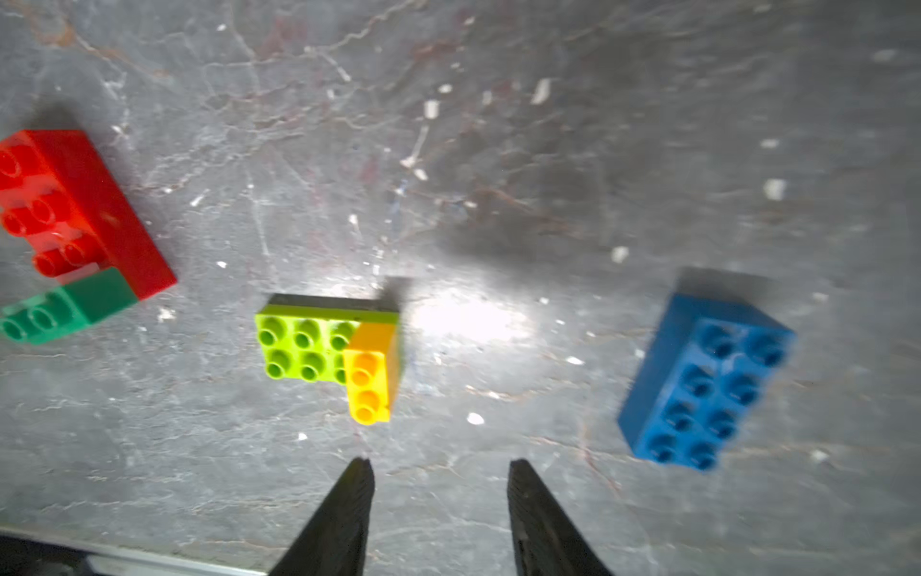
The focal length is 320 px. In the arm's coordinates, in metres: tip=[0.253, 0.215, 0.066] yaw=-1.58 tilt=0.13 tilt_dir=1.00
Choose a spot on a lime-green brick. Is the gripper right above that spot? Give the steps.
Lime-green brick: pixel (300, 338)
Spot straight below the gripper: (461, 354)
Error right in the image: about -0.071 m
Error up in the image: about 0.009 m
Image right, in the arm's axes = (cos(yaw), sin(yaw)) = (cos(-1.58), sin(-1.58)) = (-0.009, -1.000)
Image up, in the arm's axes = (-sin(yaw), cos(yaw)) = (1.000, -0.009)
Move = error right * image right + error up * image up = -0.071 * (-0.009, -1.000) + 0.009 * (1.000, -0.009) = (0.010, 0.071) m
Goal = tip + move = (0.253, 0.215) + (0.010, 0.071) = (0.263, 0.286) m
Distance to move = sqrt(0.010^2 + 0.071^2) = 0.072 m
Lined up (within 0.02 m)? 0.072 >= 0.02, so no
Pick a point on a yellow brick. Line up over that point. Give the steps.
Yellow brick: pixel (370, 378)
Spot straight below the gripper: (461, 354)
Error right in the image: about -0.033 m
Error up in the image: about 0.007 m (as if seen from straight overhead; perspective puts the point's pixel below the landing spot)
Image right, in the arm's axes = (cos(yaw), sin(yaw)) = (cos(-1.58), sin(-1.58)) = (-0.009, -1.000)
Image up, in the arm's axes = (-sin(yaw), cos(yaw)) = (1.000, -0.009)
Move = error right * image right + error up * image up = -0.033 * (-0.009, -1.000) + 0.007 * (1.000, -0.009) = (0.007, 0.033) m
Goal = tip + move = (0.253, 0.215) + (0.007, 0.033) = (0.260, 0.248) m
Distance to move = sqrt(0.007^2 + 0.033^2) = 0.034 m
Lined up to begin with (within 0.02 m)? 0.034 >= 0.02, so no
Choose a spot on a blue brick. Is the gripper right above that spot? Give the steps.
Blue brick: pixel (707, 385)
Spot straight below the gripper: (461, 354)
Error right in the image: about 0.092 m
Error up in the image: about 0.009 m (as if seen from straight overhead; perspective puts the point's pixel below the landing spot)
Image right, in the arm's axes = (cos(yaw), sin(yaw)) = (cos(-1.58), sin(-1.58)) = (-0.009, -1.000)
Image up, in the arm's axes = (-sin(yaw), cos(yaw)) = (1.000, -0.009)
Move = error right * image right + error up * image up = 0.092 * (-0.009, -1.000) + 0.009 * (1.000, -0.009) = (0.008, -0.092) m
Goal = tip + move = (0.253, 0.215) + (0.008, -0.092) = (0.261, 0.123) m
Distance to move = sqrt(0.008^2 + (-0.092)^2) = 0.092 m
Lined up (within 0.02 m)? 0.092 >= 0.02, so no
